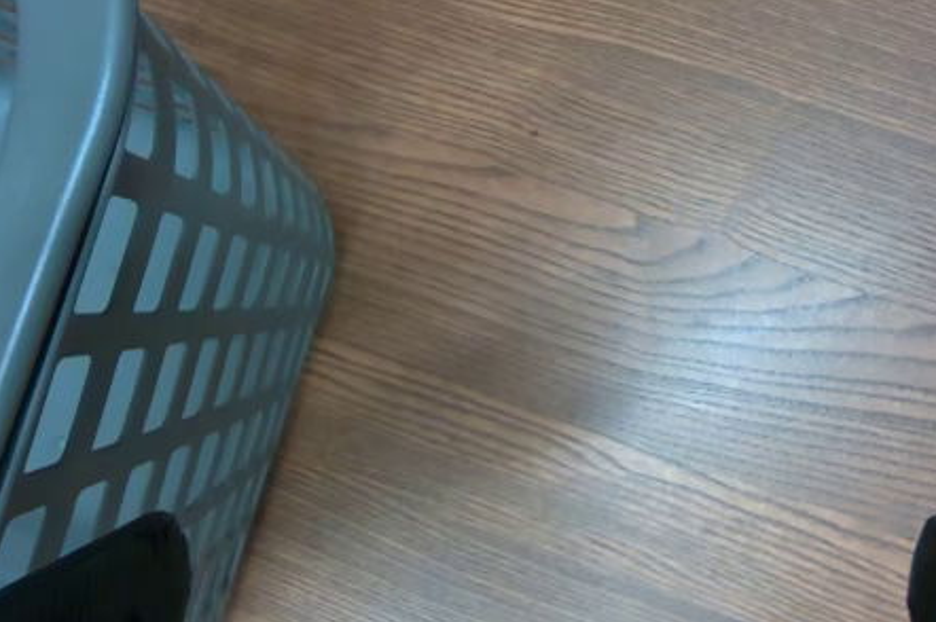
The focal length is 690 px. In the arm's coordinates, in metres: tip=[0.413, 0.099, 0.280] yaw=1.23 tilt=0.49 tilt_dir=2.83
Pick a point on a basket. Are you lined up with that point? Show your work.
Basket: pixel (64, 447)
Going straight down, the gripper lands at: (547, 391)
Offset right in the picture ≈ -0.114 m
Offset up in the picture ≈ 0.002 m
Picture right, in the arm's axes = (cos(yaw), sin(yaw)) = (cos(1.23), sin(1.23)) = (0.334, 0.942)
Picture up, in the arm's axes = (-sin(yaw), cos(yaw)) = (-0.942, 0.334)
Move = offset right × picture right + offset up × picture up = -0.114 × (0.334, 0.942) + 0.002 × (-0.942, 0.334) = (-0.040, -0.107) m
New position = tip + move = (0.413, 0.099) + (-0.040, -0.107) = (0.373, -0.008) m
Distance to move = √((-0.040)² + (-0.107)²) = 0.114 m
Lined up (within 0.02 m)? 0.114 ≥ 0.02, so no
